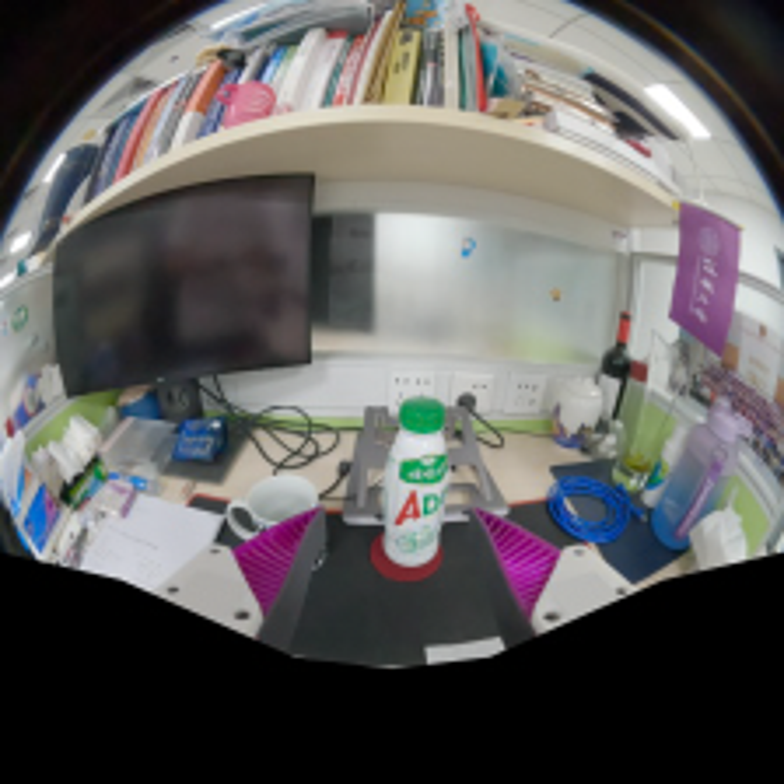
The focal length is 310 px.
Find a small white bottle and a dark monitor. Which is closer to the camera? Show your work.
Small white bottle: pixel (418, 491), depth ~ 26.4 cm
Dark monitor: pixel (194, 281), depth ~ 38.0 cm
Comparison: 26.4 < 38.0
Answer: small white bottle
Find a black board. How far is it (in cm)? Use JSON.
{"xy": [404, 614], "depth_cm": 26.1}
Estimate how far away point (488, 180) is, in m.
0.390
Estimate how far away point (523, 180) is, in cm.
35.0
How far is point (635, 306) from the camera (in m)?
0.489
